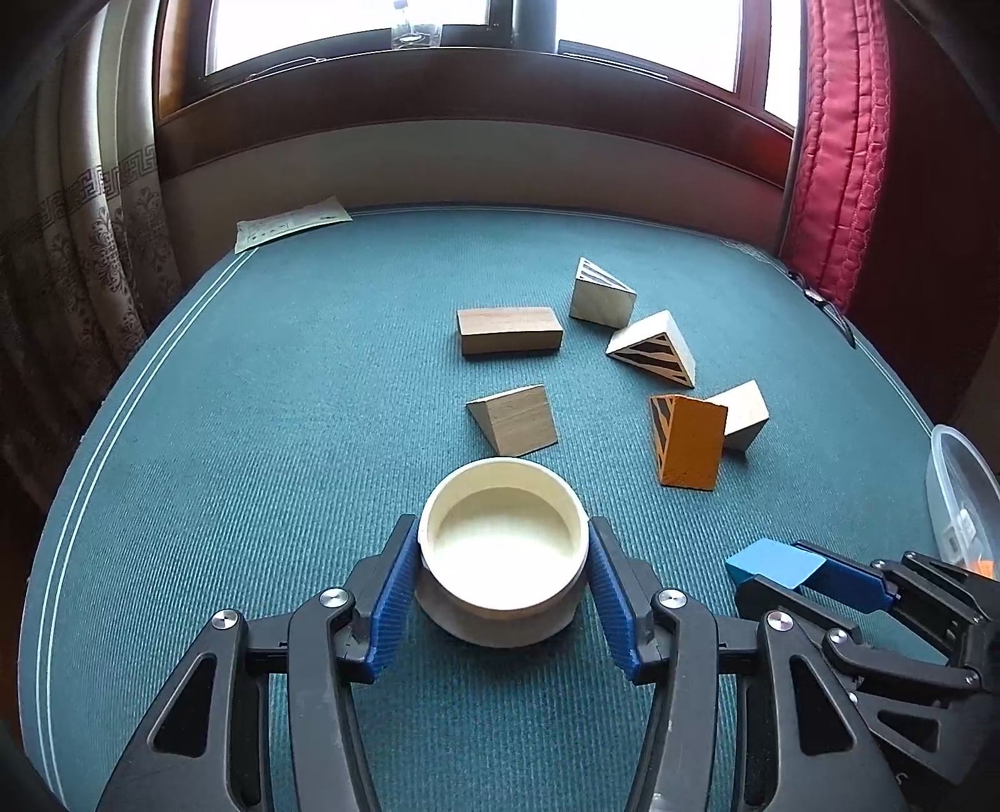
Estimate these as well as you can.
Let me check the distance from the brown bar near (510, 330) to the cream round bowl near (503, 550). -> 13.1cm
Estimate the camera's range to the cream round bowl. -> 11.7cm
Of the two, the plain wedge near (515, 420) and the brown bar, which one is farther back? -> the brown bar
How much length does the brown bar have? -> 6.0cm
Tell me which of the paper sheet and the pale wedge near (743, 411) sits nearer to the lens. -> the pale wedge
